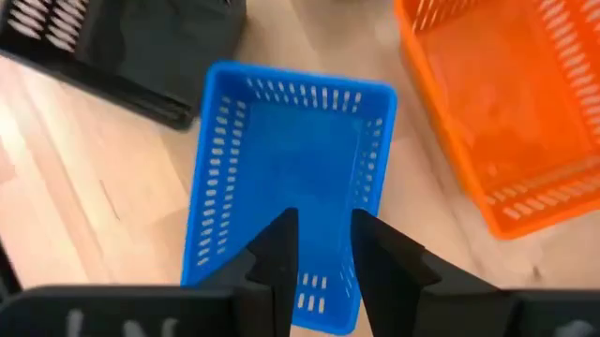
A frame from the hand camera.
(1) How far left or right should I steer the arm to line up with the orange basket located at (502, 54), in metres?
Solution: 0.133 m right
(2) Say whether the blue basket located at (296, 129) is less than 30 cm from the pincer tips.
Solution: yes
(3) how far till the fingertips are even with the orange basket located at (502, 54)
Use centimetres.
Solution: approximately 13.2 cm
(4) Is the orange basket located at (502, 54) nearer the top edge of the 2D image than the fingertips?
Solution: yes
